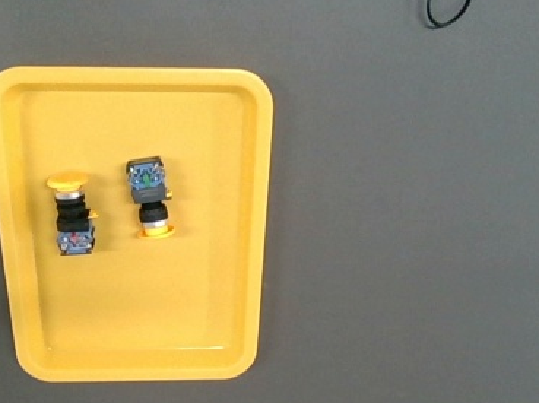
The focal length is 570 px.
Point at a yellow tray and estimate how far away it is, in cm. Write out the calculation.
Position in the image: (197, 265)
Endpoints: (128, 67), (128, 380)
Size in pixels = 380 − 67 = 313 px
Actual size ≈ 33.6 cm
Depth = focal length × actual size ÷ size in pixels = 570 × 33.6 ÷ 313 = 61.2 cm
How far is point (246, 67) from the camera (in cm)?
54.0
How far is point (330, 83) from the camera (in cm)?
55.0
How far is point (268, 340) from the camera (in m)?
0.663
